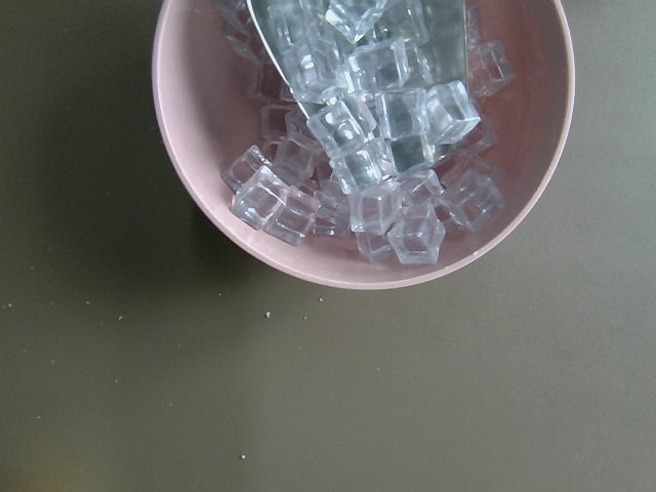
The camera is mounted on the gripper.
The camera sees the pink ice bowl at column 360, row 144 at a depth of 23.1 cm.
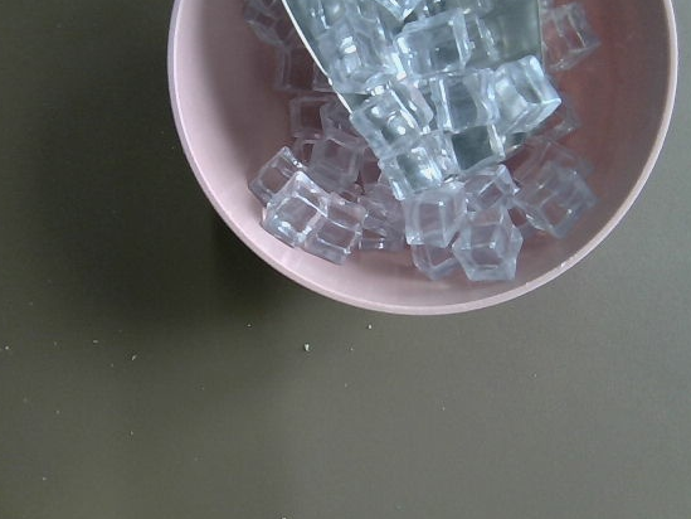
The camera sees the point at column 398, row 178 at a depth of 24.0 cm.
